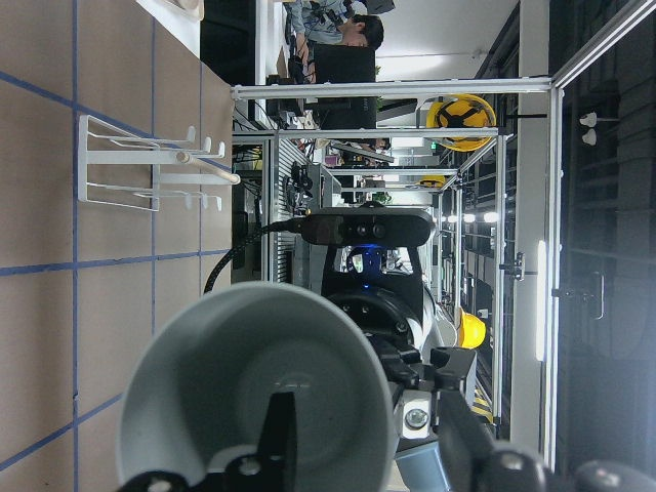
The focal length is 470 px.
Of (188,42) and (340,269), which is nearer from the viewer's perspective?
(340,269)

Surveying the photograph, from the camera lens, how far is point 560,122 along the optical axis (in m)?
1.176

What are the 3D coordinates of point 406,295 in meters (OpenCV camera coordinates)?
(0.048, 0.033, 0.311)

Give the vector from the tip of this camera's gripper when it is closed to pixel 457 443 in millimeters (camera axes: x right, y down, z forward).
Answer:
(23, -3, -29)

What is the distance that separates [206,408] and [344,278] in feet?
0.459

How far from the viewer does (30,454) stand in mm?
626

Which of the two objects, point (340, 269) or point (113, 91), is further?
point (113, 91)

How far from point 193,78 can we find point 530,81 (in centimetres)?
83.7

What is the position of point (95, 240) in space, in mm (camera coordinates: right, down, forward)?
(-380, -8, 761)

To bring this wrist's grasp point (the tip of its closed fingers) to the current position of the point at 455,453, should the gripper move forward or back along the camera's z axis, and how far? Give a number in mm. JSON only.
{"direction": "back", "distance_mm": 25}

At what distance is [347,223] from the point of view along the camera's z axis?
0.304m

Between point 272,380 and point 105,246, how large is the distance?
26.11 inches

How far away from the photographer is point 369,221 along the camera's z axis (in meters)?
0.301

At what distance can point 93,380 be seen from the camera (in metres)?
0.762

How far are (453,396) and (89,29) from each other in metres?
0.807

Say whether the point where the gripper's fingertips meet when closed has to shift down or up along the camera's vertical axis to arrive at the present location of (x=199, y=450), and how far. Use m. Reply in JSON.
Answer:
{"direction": "down", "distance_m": 0.022}

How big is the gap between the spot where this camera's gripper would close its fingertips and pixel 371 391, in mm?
28

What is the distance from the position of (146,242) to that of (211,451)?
0.793m

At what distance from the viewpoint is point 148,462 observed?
0.522 feet

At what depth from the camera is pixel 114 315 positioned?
81.5cm

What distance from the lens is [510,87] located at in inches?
48.31

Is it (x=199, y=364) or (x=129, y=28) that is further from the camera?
(x=129, y=28)

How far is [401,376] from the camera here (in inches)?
8.22

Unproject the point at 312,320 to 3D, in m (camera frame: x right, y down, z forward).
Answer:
(-0.008, 0.031, 0.195)

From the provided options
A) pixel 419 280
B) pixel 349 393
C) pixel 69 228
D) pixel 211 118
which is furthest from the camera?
pixel 211 118

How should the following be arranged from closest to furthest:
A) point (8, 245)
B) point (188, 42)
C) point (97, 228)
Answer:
point (8, 245)
point (97, 228)
point (188, 42)

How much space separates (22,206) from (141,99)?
0.361 meters
